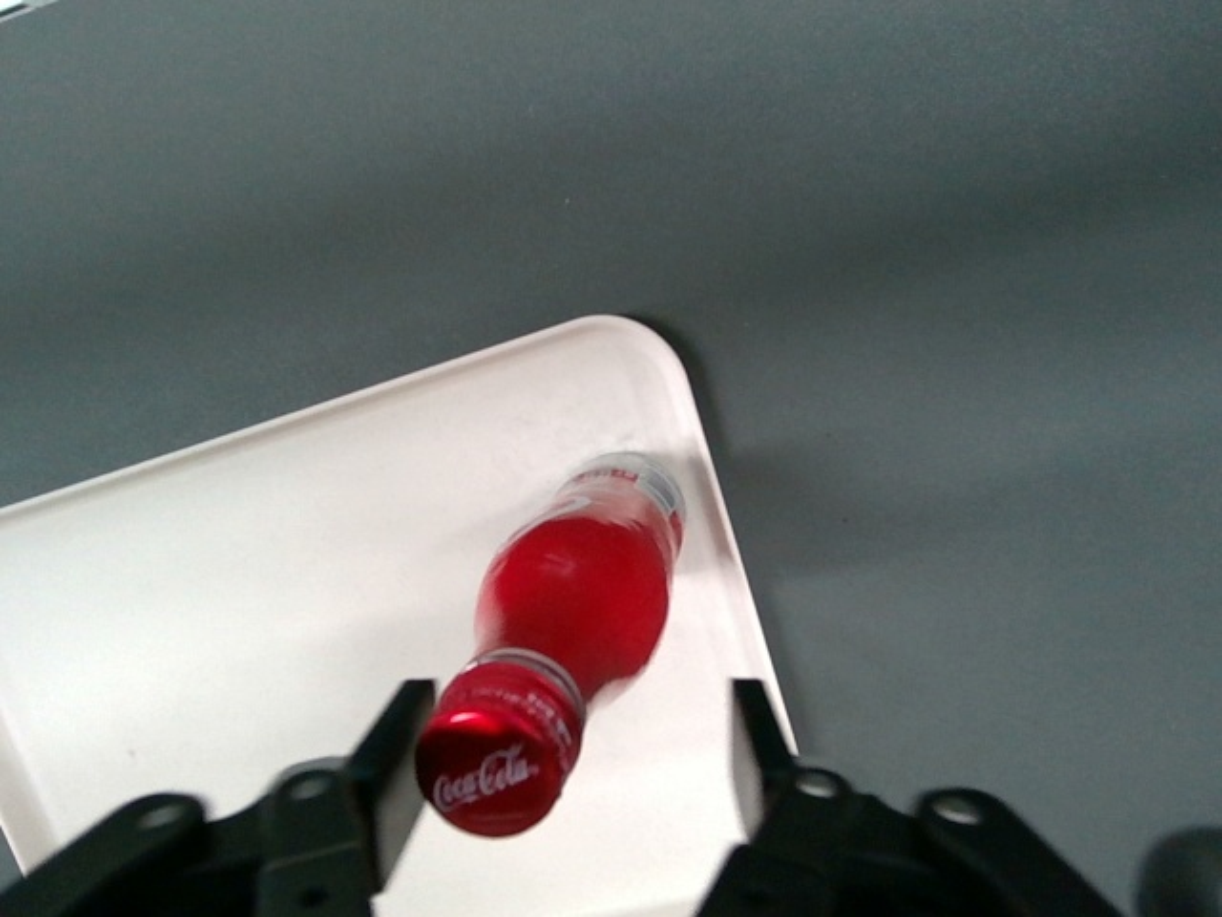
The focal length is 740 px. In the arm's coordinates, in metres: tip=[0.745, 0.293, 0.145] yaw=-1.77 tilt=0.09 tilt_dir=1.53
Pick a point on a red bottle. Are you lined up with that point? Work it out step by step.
Red bottle: pixel (575, 593)
Going straight down, the gripper lands at: (573, 711)
Offset right in the image ~ -0.002 m
Offset up in the image ~ 0.019 m
Image right, in the arm's axes = (cos(yaw), sin(yaw)) = (cos(-1.77), sin(-1.77)) = (-0.198, -0.980)
Image up, in the arm's axes = (-sin(yaw), cos(yaw)) = (0.980, -0.198)
Move = offset right * image right + offset up * image up = -0.002 * (-0.198, -0.980) + 0.019 * (0.980, -0.198) = (0.019, -0.002) m
New position = tip + move = (0.745, 0.293) + (0.019, -0.002) = (0.764, 0.291) m
Distance to move = sqrt(0.019**2 + (-0.002)**2) = 0.019 m
Lined up (within 0.02 m)? 0.019 < 0.02, so yes
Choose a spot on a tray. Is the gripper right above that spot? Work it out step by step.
Tray: pixel (218, 606)
Going straight down, the gripper lands at: (573, 711)
Offset right in the image ~ -0.187 m
Offset up in the image ~ -0.034 m, after correcting for the viewing angle (in raw pixels, the point is above the landing spot)
Image right, in the arm's axes = (cos(yaw), sin(yaw)) = (cos(-1.77), sin(-1.77)) = (-0.198, -0.980)
Image up, in the arm's axes = (-sin(yaw), cos(yaw)) = (0.980, -0.198)
Move = offset right * image right + offset up * image up = -0.187 * (-0.198, -0.980) + (-0.034) * (0.980, -0.198) = (0.004, 0.190) m
New position = tip + move = (0.745, 0.293) + (0.004, 0.190) = (0.749, 0.483) m
Distance to move = sqrt(0.004**2 + 0.190**2) = 0.190 m
Lined up (within 0.02 m)? 0.190 >= 0.02, so no
